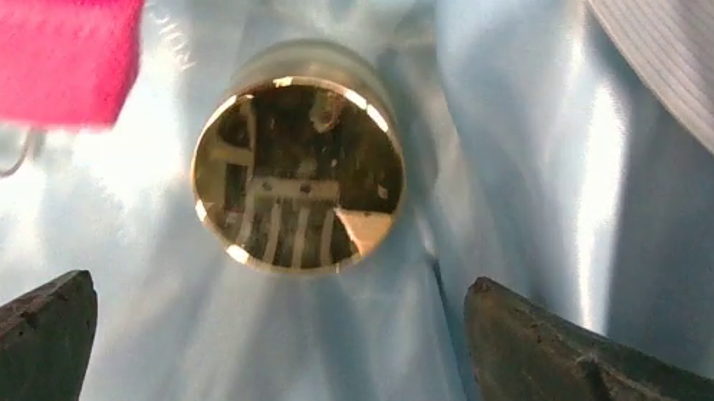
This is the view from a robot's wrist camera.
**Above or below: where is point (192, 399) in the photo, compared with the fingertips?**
below

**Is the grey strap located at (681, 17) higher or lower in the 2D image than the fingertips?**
higher

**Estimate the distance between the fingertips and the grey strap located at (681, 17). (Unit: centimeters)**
roughly 10 cm

